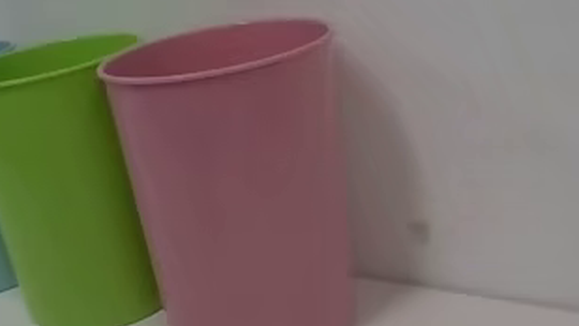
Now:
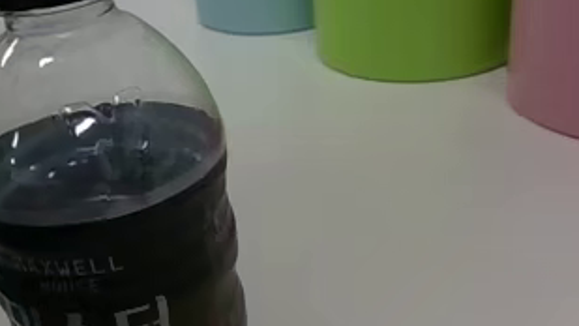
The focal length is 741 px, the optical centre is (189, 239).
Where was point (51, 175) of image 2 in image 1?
out of view
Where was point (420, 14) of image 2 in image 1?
[91, 284]
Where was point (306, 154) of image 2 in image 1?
out of view
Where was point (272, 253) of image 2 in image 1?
out of view
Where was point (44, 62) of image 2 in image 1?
out of view
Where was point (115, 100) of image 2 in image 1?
out of view
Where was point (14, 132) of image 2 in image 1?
out of view
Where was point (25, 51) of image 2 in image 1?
out of view
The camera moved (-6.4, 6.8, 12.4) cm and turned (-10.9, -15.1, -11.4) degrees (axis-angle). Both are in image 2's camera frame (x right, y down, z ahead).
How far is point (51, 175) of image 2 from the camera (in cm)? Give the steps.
In image 1: out of view, so can't triangulate
Depth by eye ≈ 16.3 cm
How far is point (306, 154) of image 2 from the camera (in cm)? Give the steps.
In image 1: out of view, so can't triangulate
Depth by eye ≈ 43.2 cm
